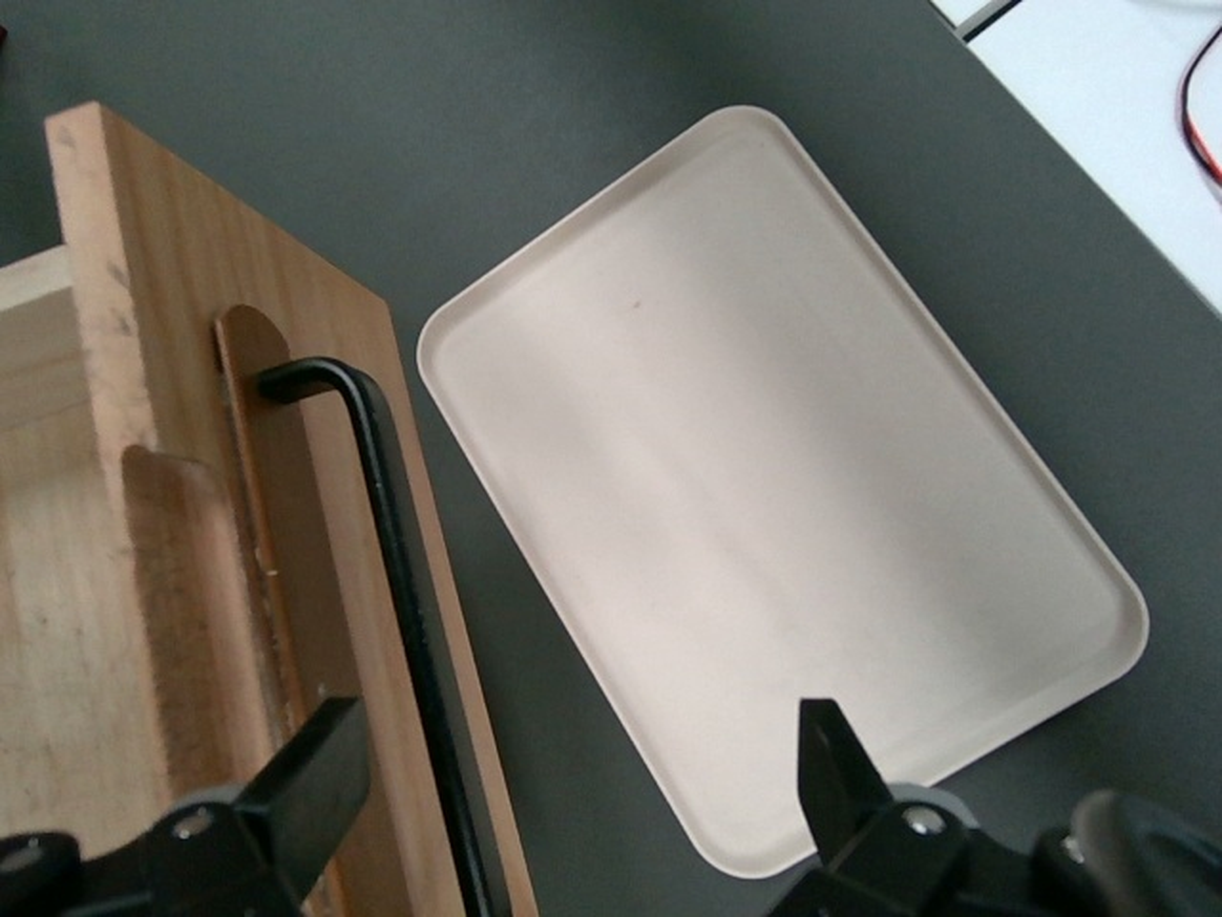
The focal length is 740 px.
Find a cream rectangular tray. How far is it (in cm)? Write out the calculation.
Pixel: (770, 501)
Edges: (563, 222), (952, 768)
Apparent size = sqrt((952 - 563)^2 + (768 - 222)^2) = 670 px
True size ≈ 39.1 cm
Depth = focal length * true size / apparent size = 740 * 39.1 / 670 = 43.2 cm
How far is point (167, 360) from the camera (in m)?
0.161
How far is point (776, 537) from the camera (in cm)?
42.4
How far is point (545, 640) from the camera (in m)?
0.443
